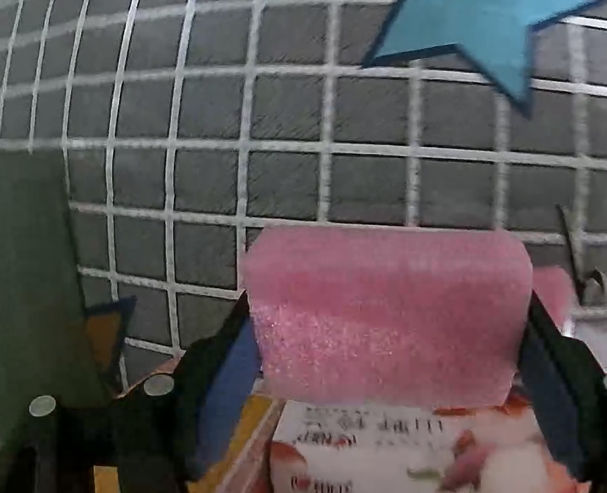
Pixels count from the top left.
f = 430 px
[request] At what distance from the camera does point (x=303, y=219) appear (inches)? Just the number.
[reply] 8.2
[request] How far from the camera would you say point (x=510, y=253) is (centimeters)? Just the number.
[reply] 9.3
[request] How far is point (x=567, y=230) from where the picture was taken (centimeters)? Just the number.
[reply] 17.6
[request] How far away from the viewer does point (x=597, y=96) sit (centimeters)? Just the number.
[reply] 16.3
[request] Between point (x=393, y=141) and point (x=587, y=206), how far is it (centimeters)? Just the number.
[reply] 10.0
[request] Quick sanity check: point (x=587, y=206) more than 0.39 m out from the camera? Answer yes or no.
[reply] No
